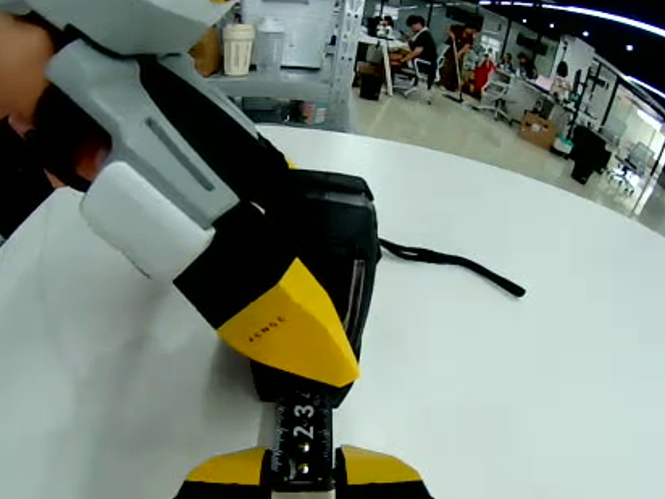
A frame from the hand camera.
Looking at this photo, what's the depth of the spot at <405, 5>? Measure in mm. 4193mm
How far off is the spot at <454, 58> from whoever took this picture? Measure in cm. 403.2cm
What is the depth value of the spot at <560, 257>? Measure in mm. 288mm
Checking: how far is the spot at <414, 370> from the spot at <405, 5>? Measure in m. 5.682m
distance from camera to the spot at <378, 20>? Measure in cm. 350.5cm
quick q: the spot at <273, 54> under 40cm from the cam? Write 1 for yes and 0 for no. 0
